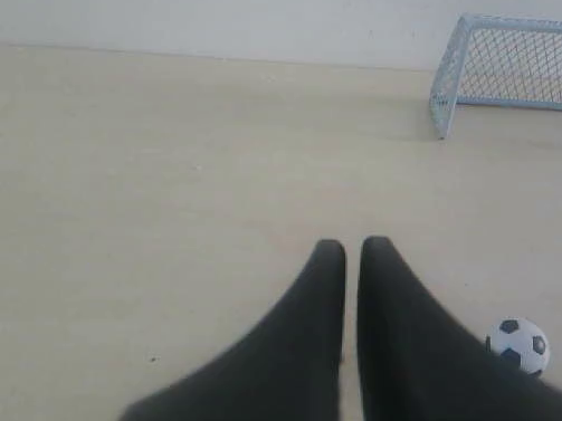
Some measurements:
How far sideways, vertically and forward or back is the soccer ball from the tool tip? Give it in cm.
right by 8.8 / down by 13.3 / forward by 14.8
